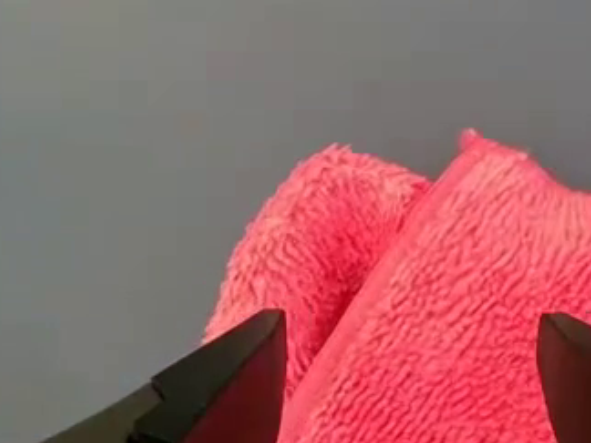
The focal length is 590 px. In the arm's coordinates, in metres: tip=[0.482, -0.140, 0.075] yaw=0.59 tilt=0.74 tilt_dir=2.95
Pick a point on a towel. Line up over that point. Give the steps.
Towel: pixel (414, 270)
Spot straight below the gripper: (480, 331)
Gap right in the picture ≈ -0.014 m
Gap up in the picture ≈ 0.014 m
Picture right, in the arm's axes = (cos(yaw), sin(yaw)) = (cos(0.59), sin(0.59)) = (0.831, 0.556)
Picture up, in the arm's axes = (-sin(yaw), cos(yaw)) = (-0.556, 0.831)
Move = gap right · picture right + gap up · picture up = -0.014 · (0.831, 0.556) + 0.014 · (-0.556, 0.831) = (-0.019, 0.004) m
Goal = tip + move = (0.482, -0.140) + (-0.019, 0.004) = (0.463, -0.136) m
Length of the move = √((-0.019)² + 0.004²) = 0.019 m
Lined up already (within 0.02 m)? 0.019 < 0.02, so yes
